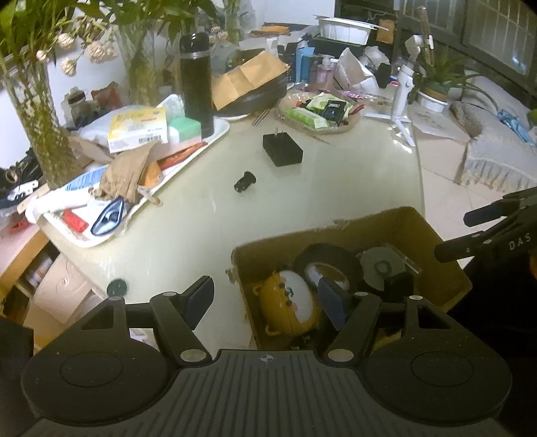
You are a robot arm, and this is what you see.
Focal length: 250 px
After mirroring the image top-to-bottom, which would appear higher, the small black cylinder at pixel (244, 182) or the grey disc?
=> The grey disc.
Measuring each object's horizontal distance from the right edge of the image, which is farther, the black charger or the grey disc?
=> The black charger.
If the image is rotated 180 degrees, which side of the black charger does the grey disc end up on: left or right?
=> Left.
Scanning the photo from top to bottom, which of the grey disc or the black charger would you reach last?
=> The grey disc.
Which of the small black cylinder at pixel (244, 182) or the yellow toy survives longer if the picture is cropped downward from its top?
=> The yellow toy.
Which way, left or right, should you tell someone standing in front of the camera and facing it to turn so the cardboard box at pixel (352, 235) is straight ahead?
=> Left.
